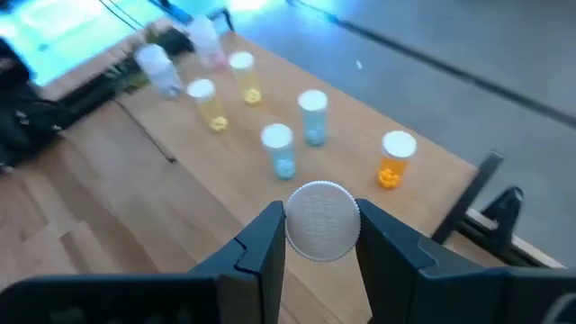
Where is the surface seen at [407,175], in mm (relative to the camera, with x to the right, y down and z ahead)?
(113, 13, 291)

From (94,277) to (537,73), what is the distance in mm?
2122

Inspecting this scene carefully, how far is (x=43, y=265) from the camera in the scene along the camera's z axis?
436mm

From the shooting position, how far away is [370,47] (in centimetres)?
184.6

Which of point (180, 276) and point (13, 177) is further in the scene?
point (13, 177)

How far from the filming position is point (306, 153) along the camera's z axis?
322 mm

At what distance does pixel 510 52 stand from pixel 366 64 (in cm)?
83.0

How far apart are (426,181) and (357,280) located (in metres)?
0.118

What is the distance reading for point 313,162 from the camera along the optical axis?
315mm

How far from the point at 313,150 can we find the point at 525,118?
160.1 cm

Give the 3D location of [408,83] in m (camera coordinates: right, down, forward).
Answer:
(0.644, -0.447, 1.648)

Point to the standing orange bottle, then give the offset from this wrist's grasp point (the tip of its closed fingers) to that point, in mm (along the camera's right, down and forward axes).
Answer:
(395, 160), offset (73, -20, 131)

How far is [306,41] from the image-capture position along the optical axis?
194.3 cm

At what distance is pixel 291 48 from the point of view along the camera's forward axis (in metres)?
1.925

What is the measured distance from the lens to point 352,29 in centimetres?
196.1

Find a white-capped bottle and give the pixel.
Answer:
(321,220)

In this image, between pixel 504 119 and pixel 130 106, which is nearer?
pixel 130 106

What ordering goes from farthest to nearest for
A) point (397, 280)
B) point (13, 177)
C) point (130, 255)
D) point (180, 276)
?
point (13, 177) → point (130, 255) → point (397, 280) → point (180, 276)

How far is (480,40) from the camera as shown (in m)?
1.770
